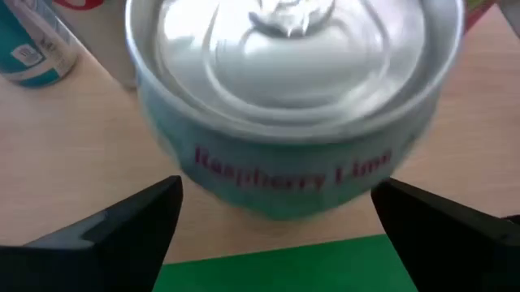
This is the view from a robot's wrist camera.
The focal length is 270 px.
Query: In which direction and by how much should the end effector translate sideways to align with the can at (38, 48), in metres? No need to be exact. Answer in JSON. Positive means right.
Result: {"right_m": -0.15}
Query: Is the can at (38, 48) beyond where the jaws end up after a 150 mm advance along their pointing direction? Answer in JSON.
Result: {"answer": false}
